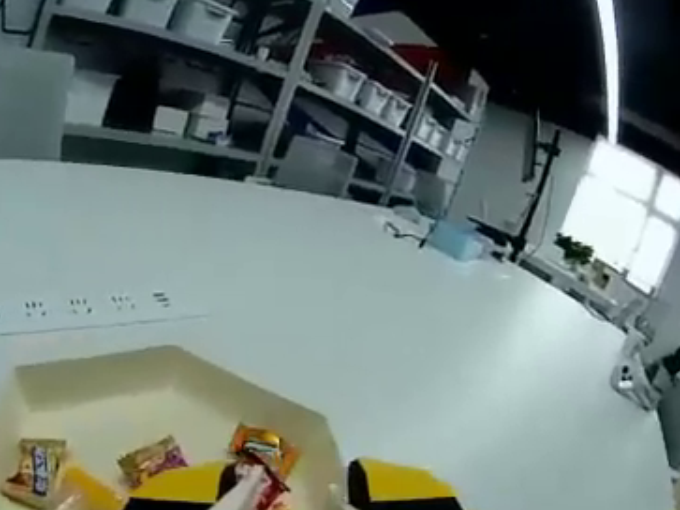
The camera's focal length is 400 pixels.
Which is farther from the spot the photo was taken from, point x=328, y=445 or point x=371, y=237?
Point x=371, y=237
Guess how far point x=369, y=439 is from the lens.
0.28 m
Which is further into the scene, point x=611, y=240 or point x=6, y=21?
Point x=611, y=240
